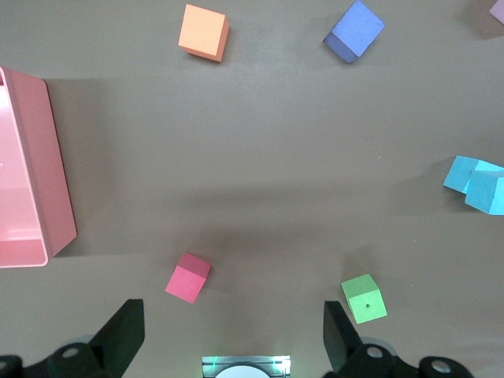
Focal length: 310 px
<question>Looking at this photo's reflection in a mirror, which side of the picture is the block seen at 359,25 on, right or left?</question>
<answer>left</answer>
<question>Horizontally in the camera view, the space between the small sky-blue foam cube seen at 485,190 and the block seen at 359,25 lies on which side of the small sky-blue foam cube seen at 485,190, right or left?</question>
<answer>left</answer>
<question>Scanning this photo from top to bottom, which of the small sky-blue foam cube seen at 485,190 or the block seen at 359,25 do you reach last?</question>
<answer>the small sky-blue foam cube</answer>
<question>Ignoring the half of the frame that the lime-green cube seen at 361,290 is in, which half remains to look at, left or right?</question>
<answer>left</answer>
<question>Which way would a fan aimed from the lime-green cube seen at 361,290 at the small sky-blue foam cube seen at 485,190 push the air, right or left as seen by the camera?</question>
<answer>right</answer>
